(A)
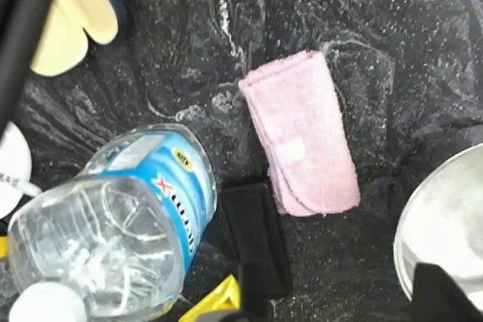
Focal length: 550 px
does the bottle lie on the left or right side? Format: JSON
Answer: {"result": "left"}
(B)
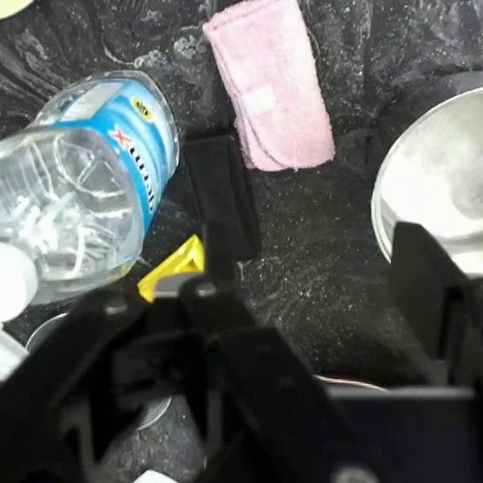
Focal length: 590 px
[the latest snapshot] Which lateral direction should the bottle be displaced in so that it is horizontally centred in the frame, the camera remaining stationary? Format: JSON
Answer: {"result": "right"}
